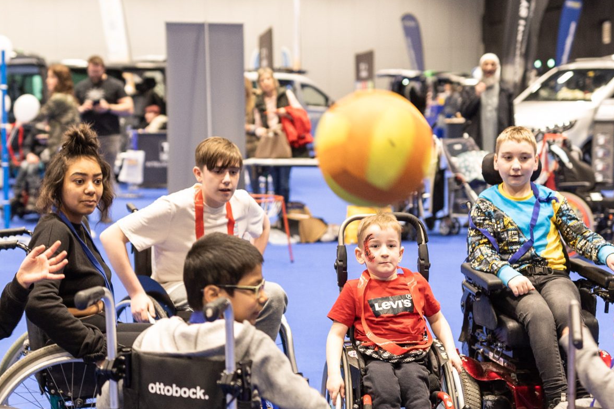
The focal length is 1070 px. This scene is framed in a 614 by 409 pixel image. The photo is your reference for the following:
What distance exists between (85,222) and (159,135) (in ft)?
35.1

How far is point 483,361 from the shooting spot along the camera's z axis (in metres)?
4.28

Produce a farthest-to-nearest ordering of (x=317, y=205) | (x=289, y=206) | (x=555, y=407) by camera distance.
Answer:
1. (x=317, y=205)
2. (x=289, y=206)
3. (x=555, y=407)

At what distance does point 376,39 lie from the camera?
27.4 metres

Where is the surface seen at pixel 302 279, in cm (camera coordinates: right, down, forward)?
(-4, 58, 834)

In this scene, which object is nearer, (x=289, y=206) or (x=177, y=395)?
(x=177, y=395)

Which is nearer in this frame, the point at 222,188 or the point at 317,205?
the point at 222,188

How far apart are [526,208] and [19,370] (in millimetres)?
2010

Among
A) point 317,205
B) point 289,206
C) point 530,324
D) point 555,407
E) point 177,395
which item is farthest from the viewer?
point 317,205

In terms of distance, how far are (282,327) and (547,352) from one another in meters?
1.02

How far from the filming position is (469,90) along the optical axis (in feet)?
39.6

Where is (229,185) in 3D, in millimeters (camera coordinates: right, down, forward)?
(-301, -71, 4127)

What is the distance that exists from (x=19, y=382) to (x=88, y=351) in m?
0.28

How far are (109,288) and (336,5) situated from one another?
2428 cm

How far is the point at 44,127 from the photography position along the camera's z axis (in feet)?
37.5

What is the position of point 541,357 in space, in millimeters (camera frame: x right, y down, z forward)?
(858, 560, 3919)

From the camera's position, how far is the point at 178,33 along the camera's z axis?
8.22 metres

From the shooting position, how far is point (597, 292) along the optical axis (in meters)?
4.03

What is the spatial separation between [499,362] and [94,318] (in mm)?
1596

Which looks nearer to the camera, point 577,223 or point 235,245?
point 235,245

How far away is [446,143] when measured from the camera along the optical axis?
10.3m

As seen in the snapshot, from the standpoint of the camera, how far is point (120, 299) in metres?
5.42

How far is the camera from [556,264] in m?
4.20
